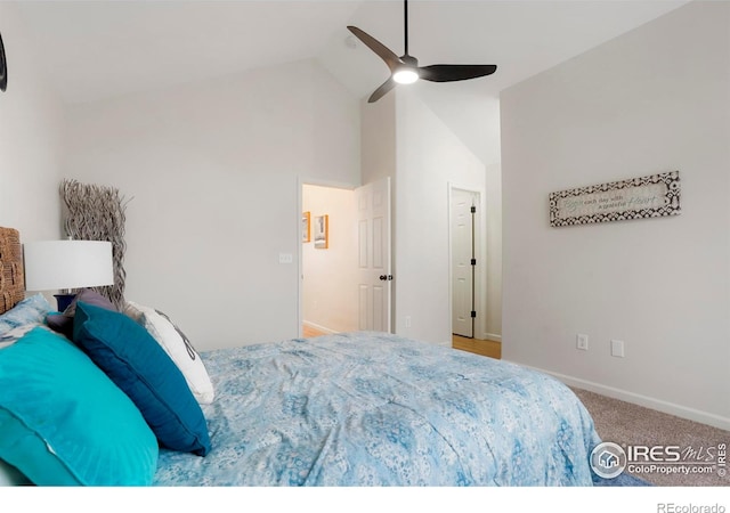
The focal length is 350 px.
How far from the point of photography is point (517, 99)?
3.37m

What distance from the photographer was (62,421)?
63 centimetres

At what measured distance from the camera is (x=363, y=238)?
13.9 feet

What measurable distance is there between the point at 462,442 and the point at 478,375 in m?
0.40

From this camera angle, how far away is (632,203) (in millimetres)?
2586

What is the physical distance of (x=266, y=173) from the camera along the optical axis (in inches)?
143

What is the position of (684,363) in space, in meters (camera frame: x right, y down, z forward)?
(2.17, 0.72, 2.36)

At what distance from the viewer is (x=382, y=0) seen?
301 centimetres

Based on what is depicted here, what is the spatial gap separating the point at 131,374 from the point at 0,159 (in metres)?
1.41

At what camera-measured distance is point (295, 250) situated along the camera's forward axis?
378 cm

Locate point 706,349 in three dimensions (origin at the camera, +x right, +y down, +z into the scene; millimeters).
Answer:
(2224, 605, 2266)

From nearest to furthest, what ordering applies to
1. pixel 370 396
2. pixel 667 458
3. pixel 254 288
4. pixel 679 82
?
1. pixel 370 396
2. pixel 667 458
3. pixel 679 82
4. pixel 254 288

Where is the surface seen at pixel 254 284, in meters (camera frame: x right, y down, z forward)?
(-1.12, 0.28, 3.55)

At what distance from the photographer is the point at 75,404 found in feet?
2.19

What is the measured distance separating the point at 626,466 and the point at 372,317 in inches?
103

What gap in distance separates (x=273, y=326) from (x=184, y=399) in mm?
2745

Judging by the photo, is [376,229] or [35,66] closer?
[35,66]

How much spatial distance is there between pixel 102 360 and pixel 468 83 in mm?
3753

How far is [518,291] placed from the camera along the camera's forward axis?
3.38 m

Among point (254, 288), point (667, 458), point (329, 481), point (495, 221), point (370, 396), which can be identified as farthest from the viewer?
point (495, 221)

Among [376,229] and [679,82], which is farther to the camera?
[376,229]

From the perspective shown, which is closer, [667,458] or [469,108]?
[667,458]

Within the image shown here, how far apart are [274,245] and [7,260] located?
229cm
